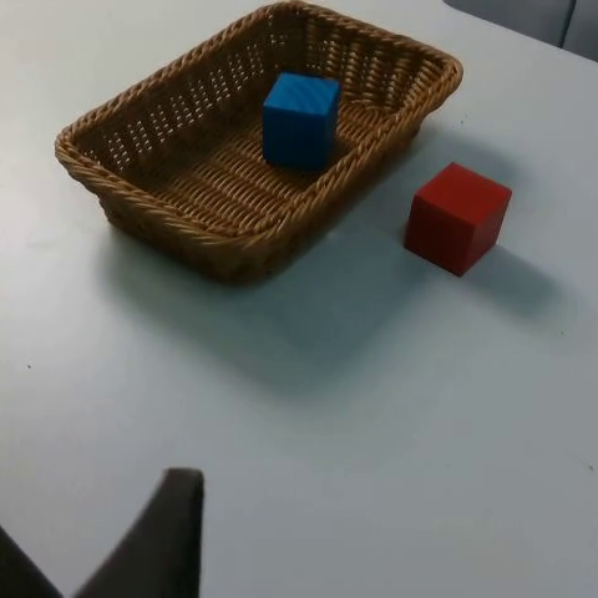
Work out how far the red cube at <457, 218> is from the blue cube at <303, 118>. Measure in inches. 5.7
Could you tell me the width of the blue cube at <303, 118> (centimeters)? 5.9
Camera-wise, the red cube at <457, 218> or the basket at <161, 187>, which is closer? red cube
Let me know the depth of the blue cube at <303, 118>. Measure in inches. 22.7
